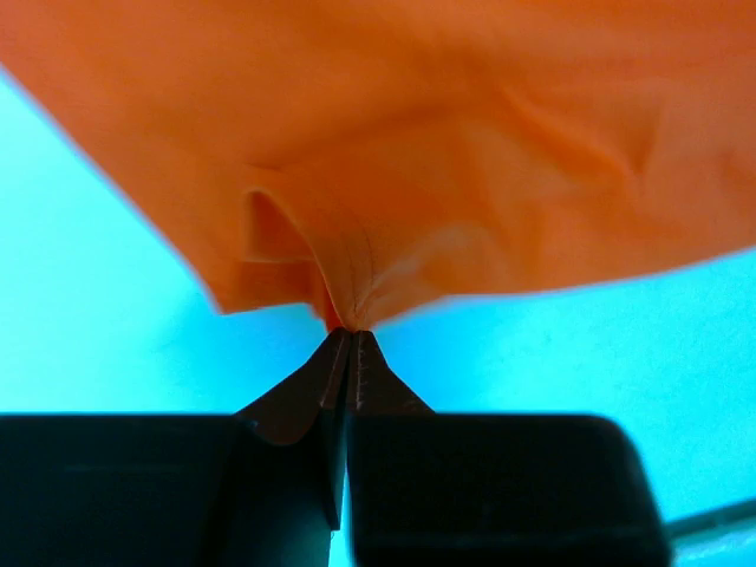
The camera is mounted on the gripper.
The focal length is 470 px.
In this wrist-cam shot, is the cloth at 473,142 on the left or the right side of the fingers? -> Right
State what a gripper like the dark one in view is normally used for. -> Grasping and holding objects.
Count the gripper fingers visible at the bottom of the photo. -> There are two gripper fingers.
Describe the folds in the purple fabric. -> The fabric is orange, not purple.
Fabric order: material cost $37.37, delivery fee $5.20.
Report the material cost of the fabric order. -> The material cost is $37.37.
